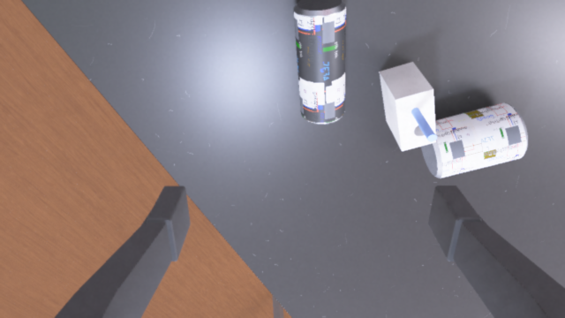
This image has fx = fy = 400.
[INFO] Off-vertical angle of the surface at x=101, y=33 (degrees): 90
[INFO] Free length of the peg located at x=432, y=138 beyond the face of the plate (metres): 0.052
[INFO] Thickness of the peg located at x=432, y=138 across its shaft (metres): 0.010
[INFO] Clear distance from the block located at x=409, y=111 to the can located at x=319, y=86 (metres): 0.048
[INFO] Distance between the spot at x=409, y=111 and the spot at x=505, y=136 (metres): 0.134
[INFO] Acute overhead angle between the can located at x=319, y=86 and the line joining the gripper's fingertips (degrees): 85
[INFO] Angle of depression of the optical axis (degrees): 50
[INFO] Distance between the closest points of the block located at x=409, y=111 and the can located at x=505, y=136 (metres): 0.005
